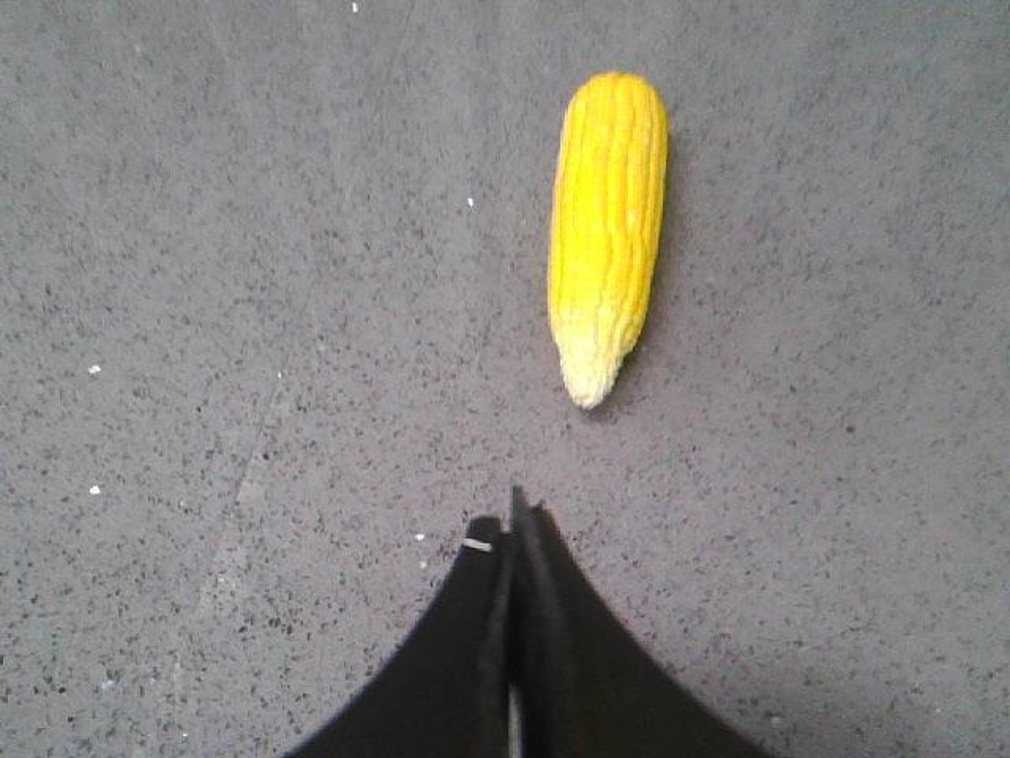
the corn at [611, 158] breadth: 1.7 in
